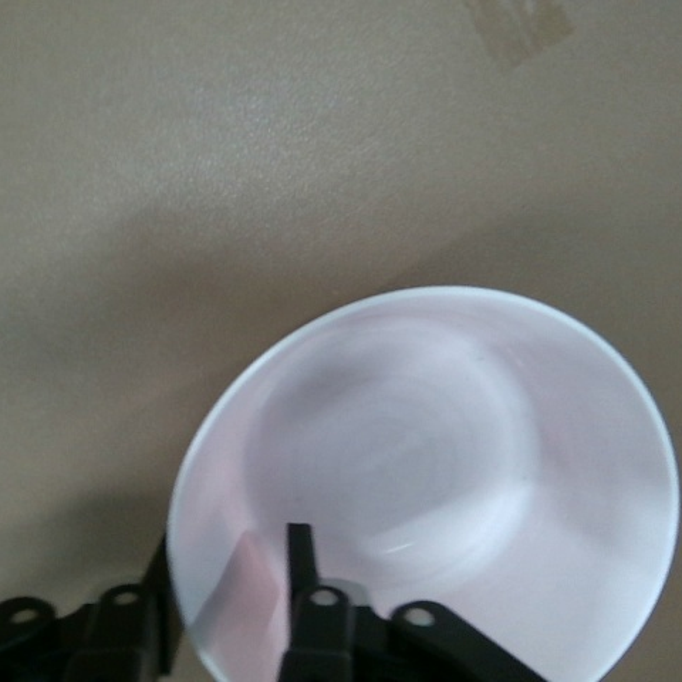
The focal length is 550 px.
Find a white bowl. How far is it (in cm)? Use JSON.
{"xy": [473, 453], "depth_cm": 15.9}
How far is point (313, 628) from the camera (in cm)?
10.5
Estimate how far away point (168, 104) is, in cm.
14.3
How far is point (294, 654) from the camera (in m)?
0.092
